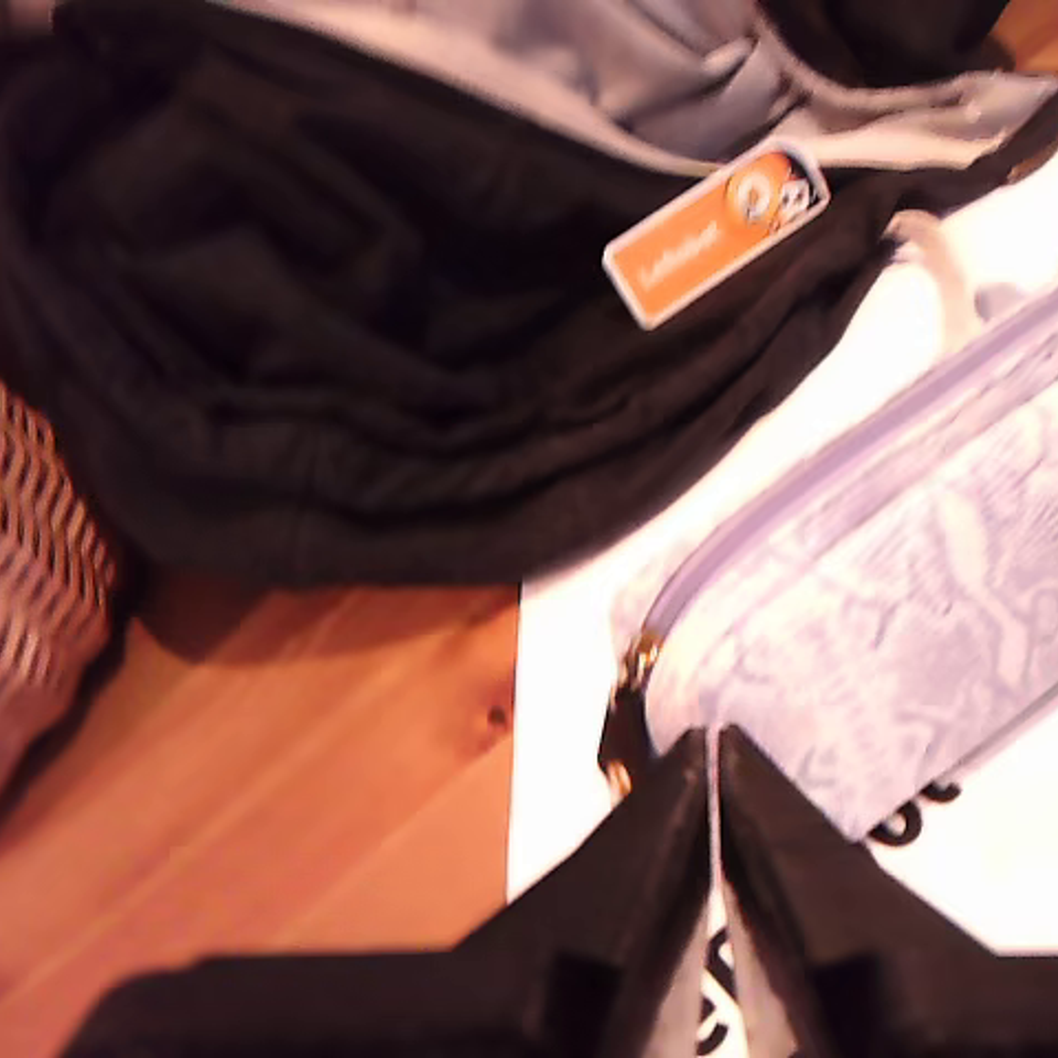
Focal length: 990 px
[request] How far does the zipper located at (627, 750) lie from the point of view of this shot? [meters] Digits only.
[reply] 0.233
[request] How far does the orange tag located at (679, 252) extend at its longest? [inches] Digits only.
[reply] 3.9
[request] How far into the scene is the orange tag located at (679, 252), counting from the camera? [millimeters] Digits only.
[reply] 404
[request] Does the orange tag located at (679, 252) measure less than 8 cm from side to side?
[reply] yes
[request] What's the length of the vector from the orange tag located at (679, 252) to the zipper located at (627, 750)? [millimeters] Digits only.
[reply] 239
